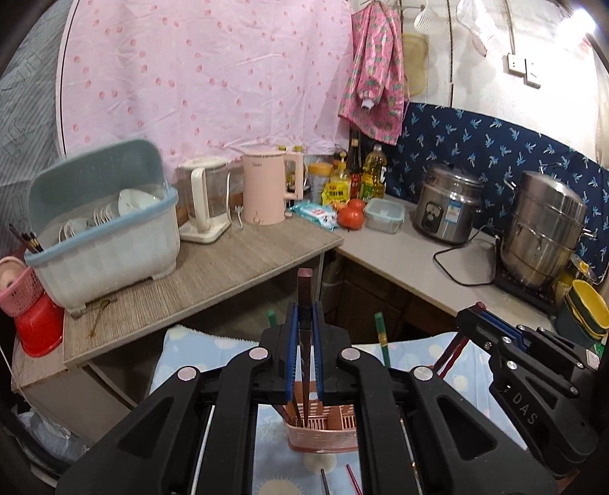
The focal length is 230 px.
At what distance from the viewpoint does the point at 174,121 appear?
531mm

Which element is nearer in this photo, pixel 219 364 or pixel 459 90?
pixel 219 364

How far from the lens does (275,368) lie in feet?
0.239

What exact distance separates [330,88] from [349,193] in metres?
0.531

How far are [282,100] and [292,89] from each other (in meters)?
0.072

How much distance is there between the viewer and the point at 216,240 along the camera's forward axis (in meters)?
0.649

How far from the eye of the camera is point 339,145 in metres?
1.050

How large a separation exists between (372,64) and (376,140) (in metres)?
0.399

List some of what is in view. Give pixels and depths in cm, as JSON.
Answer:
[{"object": "blue dish rack", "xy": [107, 228], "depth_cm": 32.2}, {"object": "dark red-brown chopstick", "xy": [305, 301], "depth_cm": 11.8}, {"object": "pink slotted utensil basket", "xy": [324, 434], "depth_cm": 19.2}, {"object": "wood-grain counter", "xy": [228, 273], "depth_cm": 52.6}, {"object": "pink kettle", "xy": [267, 190], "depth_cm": 70.2}, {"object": "rice cooker", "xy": [445, 209], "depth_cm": 69.1}]

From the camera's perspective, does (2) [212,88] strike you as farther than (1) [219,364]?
Yes

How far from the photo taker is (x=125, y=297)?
411 millimetres

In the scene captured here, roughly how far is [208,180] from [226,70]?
1.272 feet

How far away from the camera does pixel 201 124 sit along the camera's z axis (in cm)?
61.2

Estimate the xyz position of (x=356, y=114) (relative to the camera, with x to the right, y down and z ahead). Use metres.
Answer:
(0.223, -0.581, 0.894)

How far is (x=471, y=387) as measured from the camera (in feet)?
1.009

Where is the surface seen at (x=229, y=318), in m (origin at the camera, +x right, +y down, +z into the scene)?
(-0.286, 0.270, 0.825)

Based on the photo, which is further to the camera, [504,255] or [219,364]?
[504,255]

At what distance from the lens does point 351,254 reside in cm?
68.1
